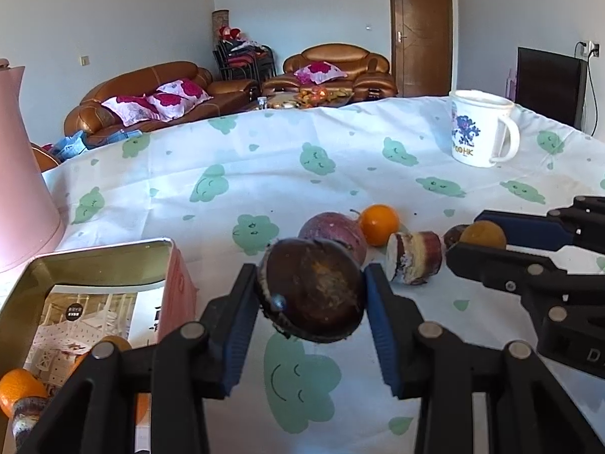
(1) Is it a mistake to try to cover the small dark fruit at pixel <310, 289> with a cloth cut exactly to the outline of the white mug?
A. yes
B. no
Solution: B.
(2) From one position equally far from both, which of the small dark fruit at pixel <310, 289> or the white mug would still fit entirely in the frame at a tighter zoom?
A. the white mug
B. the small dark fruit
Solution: B.
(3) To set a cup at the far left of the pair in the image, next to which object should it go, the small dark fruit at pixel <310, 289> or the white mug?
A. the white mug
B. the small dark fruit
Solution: B.
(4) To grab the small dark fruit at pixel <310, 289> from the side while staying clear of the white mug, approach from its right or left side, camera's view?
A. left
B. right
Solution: A.
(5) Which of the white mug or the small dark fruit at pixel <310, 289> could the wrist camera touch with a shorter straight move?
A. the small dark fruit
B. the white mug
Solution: A.
